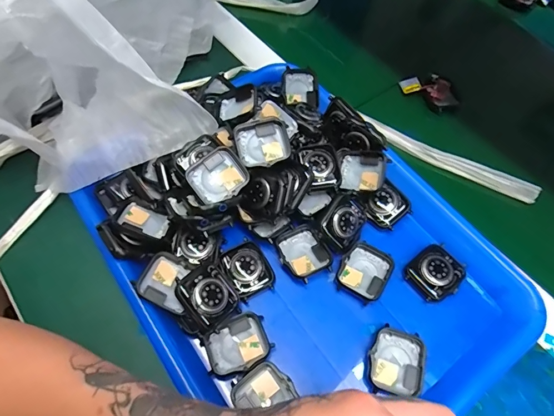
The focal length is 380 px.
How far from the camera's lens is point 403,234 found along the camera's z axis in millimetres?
325

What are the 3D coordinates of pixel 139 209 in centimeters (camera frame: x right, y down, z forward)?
(-11.2, 0.2, 31.0)

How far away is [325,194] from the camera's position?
32.7 cm

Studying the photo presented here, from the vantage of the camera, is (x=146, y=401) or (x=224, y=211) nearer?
(x=146, y=401)

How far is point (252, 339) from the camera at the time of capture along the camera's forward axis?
28.0cm

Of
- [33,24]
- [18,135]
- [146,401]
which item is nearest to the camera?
[146,401]

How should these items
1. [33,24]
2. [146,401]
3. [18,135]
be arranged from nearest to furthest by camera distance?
[146,401], [33,24], [18,135]

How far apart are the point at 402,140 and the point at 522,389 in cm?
23.2

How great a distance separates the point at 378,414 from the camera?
16.1cm

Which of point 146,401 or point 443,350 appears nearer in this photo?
point 146,401

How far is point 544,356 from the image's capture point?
0.29m

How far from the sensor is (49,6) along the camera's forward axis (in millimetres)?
242

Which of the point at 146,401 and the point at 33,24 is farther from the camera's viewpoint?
the point at 33,24

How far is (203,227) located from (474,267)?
0.720ft

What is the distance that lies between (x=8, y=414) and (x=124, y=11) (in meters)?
0.30

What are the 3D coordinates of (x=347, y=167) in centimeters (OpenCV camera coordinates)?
(6.2, -3.6, 33.4)

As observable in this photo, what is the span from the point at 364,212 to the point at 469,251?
9.0cm

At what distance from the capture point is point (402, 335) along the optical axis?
281mm

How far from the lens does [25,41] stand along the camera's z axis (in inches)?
9.82

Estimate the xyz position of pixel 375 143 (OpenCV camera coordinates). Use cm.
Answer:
(8.5, -5.6, 32.6)

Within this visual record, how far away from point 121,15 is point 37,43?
0.266 ft

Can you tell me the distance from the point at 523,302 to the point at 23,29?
1.281ft

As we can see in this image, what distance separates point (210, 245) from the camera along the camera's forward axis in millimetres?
300
